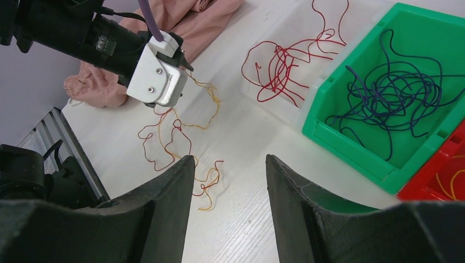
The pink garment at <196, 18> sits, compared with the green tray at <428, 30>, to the left in the photo.
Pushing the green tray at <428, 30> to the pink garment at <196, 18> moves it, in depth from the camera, farther
